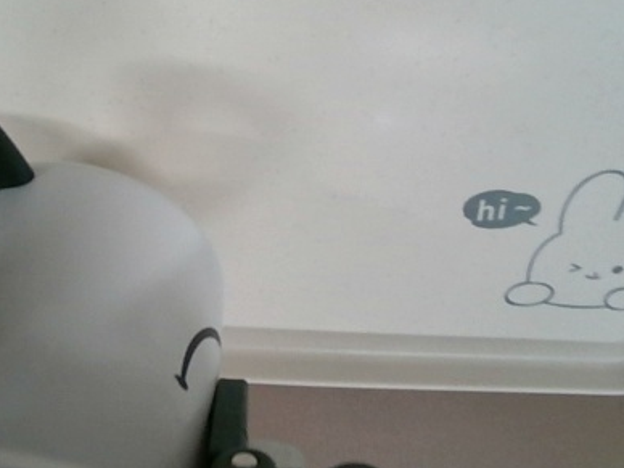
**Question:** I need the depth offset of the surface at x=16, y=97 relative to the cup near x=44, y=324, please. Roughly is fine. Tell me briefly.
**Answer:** 0.06 meters more distance.

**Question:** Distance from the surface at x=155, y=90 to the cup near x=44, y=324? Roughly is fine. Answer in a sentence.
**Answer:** It comes to 0.09 meters.

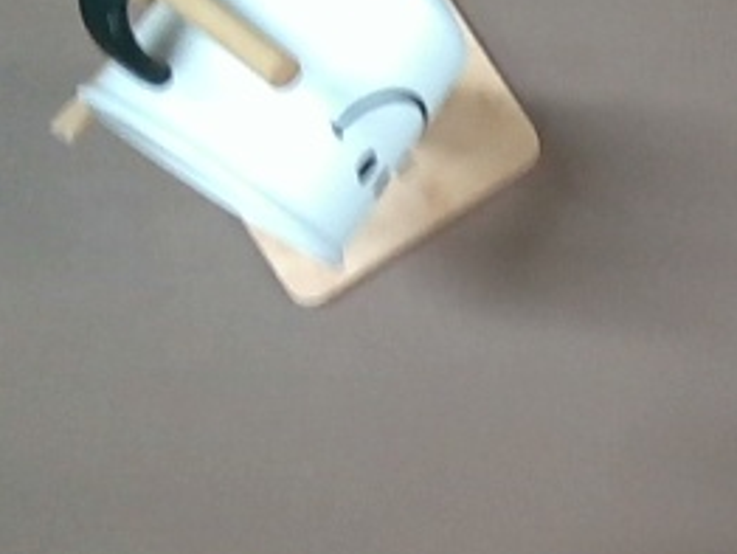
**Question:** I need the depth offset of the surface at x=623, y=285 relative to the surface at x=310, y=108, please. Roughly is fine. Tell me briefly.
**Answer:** 0.26 meters more distance.

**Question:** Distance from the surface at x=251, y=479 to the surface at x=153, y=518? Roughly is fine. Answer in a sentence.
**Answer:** It comes to 0.06 meters.

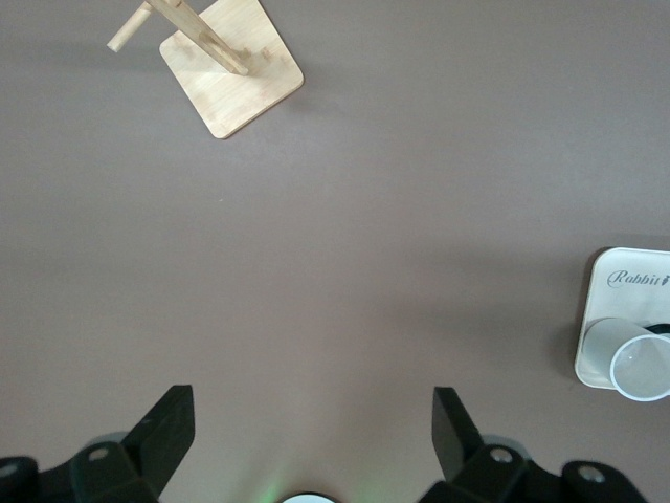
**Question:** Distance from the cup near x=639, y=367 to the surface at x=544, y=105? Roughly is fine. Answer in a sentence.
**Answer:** It comes to 0.40 meters.

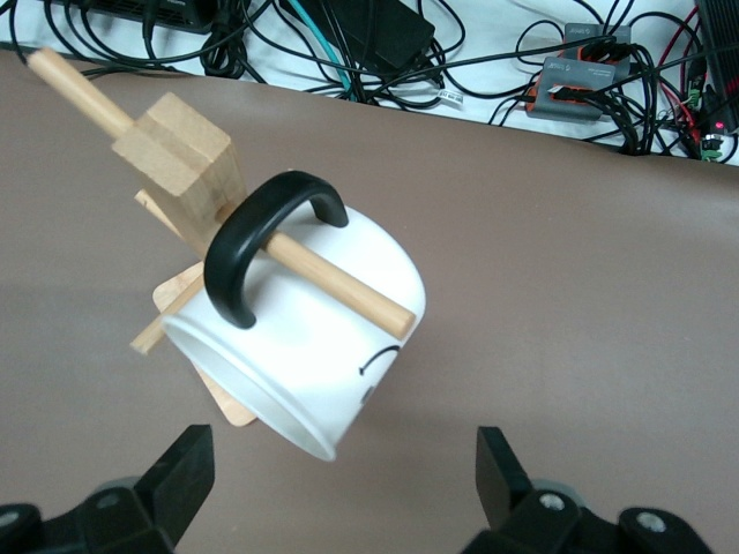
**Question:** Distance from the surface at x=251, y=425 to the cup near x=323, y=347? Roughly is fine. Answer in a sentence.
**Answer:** It comes to 0.31 meters.

